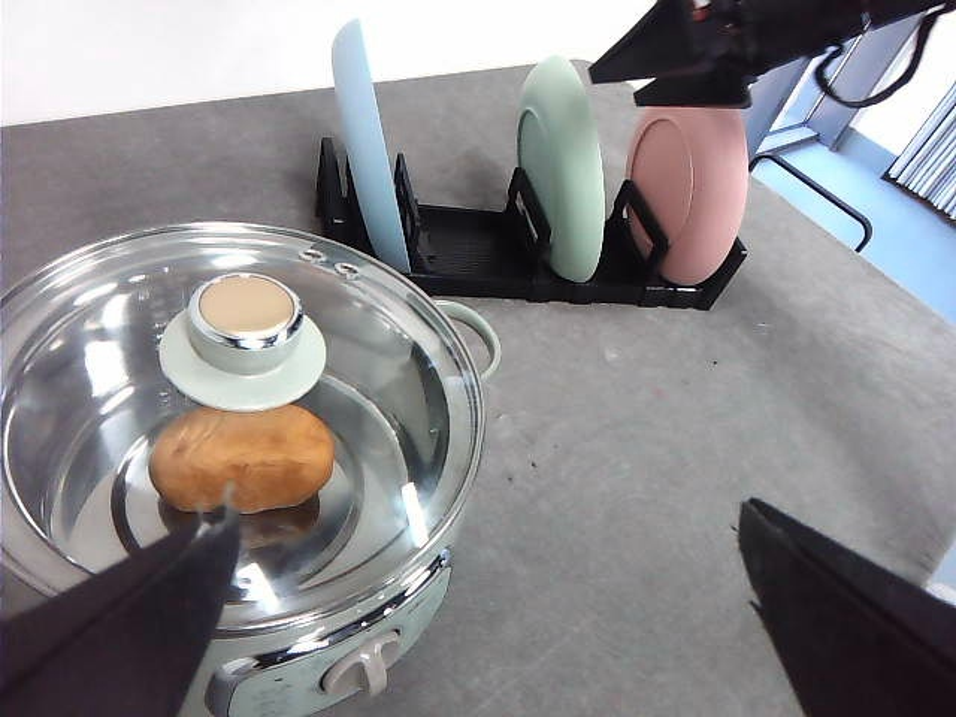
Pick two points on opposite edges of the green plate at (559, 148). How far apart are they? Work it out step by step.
Real size ~ 19.3 cm
Edge pixels: (545, 59), (577, 281)
Size in the image = sqrt((577 - 545)**2 + (281 - 59)**2) = 224 px
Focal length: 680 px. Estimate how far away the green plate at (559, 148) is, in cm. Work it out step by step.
Depth = focal length * real size / size in the image = 680 * 19.3 / 224 = 58.6 cm
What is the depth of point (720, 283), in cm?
69.3
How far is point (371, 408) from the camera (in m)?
0.460
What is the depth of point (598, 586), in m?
0.468
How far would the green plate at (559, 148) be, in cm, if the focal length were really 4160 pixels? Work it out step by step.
Depth = focal length * real size / size in the image = 4160 * 19.3 / 224 = 358.4 cm
